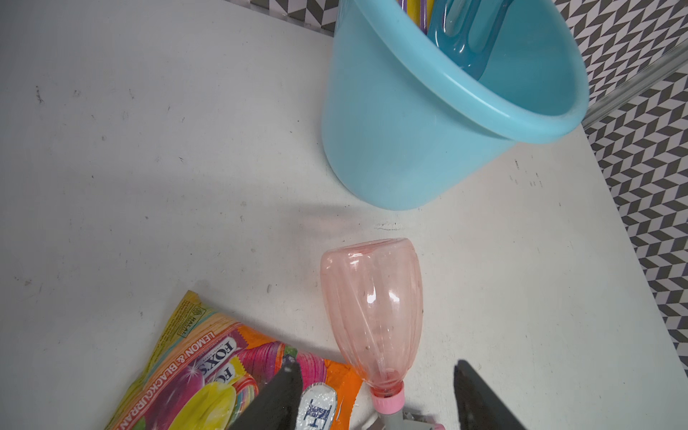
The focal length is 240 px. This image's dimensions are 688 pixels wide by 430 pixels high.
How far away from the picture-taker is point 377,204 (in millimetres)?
279

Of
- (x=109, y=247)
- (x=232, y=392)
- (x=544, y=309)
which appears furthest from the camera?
(x=544, y=309)

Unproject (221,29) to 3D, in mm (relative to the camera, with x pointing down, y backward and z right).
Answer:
(-233, -302, -175)

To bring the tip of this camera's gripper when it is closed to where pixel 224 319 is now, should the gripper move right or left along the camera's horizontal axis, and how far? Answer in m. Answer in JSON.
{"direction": "left", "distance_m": 0.110}

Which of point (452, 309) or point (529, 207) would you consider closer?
point (452, 309)

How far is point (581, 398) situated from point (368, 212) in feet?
1.254

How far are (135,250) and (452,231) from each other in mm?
345

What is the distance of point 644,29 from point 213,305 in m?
0.796

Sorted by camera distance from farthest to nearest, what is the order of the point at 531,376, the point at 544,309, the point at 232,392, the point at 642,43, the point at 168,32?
the point at 642,43 → the point at 544,309 → the point at 531,376 → the point at 168,32 → the point at 232,392

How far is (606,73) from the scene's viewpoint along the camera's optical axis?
0.523 meters

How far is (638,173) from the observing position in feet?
1.846

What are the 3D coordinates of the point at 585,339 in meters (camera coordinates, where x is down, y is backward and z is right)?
(0.162, -0.373, 0.348)

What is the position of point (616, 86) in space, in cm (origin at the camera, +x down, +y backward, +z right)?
(-31.2, -56.2, 59.7)

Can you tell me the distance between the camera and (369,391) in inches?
9.10

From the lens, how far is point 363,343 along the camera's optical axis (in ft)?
0.628

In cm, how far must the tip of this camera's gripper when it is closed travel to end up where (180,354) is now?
15.4

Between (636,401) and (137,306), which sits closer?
(137,306)

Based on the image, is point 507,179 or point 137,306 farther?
point 507,179

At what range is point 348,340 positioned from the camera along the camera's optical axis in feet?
0.630

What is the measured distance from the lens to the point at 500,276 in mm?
346

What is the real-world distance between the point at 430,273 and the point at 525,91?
0.205 m

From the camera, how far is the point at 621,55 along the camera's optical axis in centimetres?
48.4

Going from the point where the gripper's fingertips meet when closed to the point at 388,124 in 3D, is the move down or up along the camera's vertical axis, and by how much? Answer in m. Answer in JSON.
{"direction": "up", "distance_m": 0.120}

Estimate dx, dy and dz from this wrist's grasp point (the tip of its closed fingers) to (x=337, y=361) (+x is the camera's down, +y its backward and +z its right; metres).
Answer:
(0.069, -0.134, -0.022)

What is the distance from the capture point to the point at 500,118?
13.2 cm

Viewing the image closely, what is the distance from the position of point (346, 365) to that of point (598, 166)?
28.49 inches
